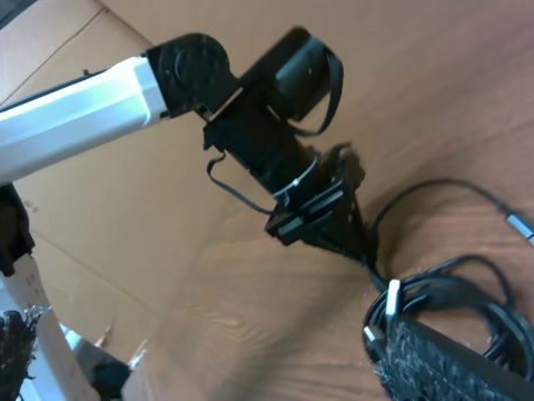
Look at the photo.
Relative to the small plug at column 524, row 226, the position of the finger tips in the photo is lower.
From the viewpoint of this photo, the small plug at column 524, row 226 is 26.3 centimeters away.
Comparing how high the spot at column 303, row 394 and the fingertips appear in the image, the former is lower.
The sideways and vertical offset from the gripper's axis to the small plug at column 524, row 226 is 22.8 centimeters right and 5.7 centimeters down.
